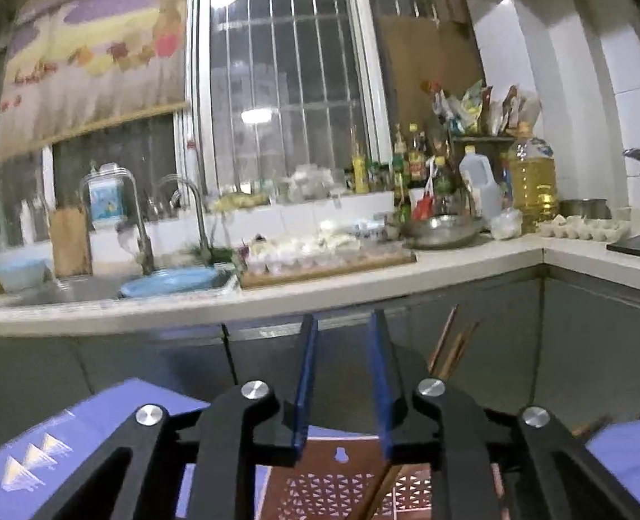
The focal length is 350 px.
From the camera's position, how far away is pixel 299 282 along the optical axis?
0.732m

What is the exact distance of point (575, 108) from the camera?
0.881m

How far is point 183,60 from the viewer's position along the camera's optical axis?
3.611 feet

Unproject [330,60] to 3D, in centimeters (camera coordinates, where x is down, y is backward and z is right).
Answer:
(-86.9, -133.0, 3.5)

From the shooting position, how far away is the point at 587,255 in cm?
57.8

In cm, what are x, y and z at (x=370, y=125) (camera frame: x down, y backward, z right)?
(-51.5, -124.6, 19.2)

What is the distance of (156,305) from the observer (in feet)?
2.159

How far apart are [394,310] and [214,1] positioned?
59.00 inches

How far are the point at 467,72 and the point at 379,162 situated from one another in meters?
0.603

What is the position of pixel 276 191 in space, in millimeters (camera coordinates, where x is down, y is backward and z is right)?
(-240, -1202, -157)

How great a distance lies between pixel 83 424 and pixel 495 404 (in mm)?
921

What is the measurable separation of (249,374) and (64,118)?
4.232 ft

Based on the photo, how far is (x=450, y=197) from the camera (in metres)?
1.052

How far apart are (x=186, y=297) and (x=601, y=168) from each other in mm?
1288

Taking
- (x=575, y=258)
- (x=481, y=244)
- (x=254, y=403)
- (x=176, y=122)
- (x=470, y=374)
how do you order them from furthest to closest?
(x=176, y=122), (x=481, y=244), (x=470, y=374), (x=575, y=258), (x=254, y=403)

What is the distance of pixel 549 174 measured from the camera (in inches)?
34.02

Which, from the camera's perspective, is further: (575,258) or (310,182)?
(310,182)

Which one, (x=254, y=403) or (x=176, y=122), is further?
(x=176, y=122)

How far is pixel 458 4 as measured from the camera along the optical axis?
47.34 inches

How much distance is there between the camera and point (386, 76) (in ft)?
3.998

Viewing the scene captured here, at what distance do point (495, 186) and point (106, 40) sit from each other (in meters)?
1.623

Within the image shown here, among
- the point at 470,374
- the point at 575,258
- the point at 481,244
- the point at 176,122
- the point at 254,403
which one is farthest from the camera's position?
the point at 176,122

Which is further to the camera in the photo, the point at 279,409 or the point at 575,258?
the point at 575,258
